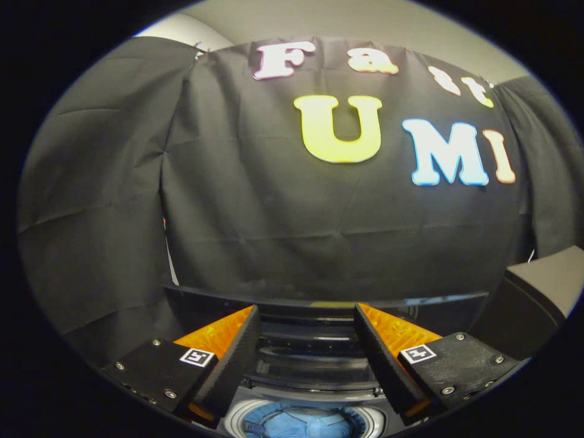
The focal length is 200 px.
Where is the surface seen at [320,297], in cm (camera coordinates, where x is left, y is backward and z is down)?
(-9.9, -67.2, 32.8)

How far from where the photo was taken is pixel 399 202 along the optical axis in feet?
2.037

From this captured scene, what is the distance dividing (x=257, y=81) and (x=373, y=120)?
50.0 cm

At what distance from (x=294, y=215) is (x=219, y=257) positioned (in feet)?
0.988

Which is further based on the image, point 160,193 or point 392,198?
point 392,198

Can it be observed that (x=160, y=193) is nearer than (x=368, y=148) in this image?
Yes

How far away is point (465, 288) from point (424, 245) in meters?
0.351

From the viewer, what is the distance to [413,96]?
555 mm

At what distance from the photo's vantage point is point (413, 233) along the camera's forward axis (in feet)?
2.022

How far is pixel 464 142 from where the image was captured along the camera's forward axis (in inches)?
20.11

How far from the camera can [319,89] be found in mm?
619

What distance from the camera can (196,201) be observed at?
0.602m

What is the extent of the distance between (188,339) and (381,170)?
27.96 inches

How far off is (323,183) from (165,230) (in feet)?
1.835

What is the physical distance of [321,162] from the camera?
25.54 inches

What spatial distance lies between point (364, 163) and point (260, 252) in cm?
50.0

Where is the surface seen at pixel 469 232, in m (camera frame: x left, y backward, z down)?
(-0.692, -0.552, 0.053)

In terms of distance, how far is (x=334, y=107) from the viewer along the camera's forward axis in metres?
0.624

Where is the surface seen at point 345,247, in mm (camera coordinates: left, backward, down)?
(-181, -658, 111)

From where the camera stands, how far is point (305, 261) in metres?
0.667
